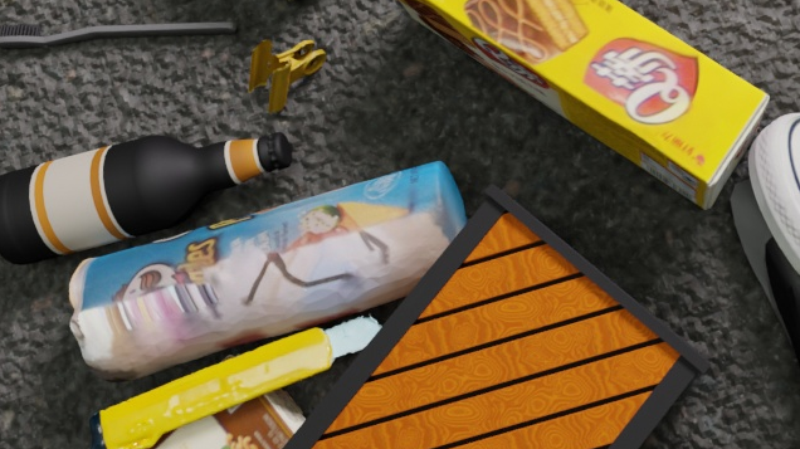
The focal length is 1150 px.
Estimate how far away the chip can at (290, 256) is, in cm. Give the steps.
Edges: (69, 329), (466, 216)
Actual size parallel to the image plane ≈ 24.6 cm
Size in pixels = √((466 - 69)² + (329 - 216)²) = 413 px
Distance = focal length · actual size / size in pixels = 1150 · 24.6 / 413 = 68.5 cm
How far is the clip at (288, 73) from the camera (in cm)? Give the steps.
Edges: (324, 50), (268, 111)
Actual size parallel to the image plane ≈ 5.3 cm
Size in pixels = √((324 - 268)² + (111 - 50)²) = 83 px
Distance = focal length · actual size / size in pixels = 1150 · 5.3 / 83 = 73.4 cm
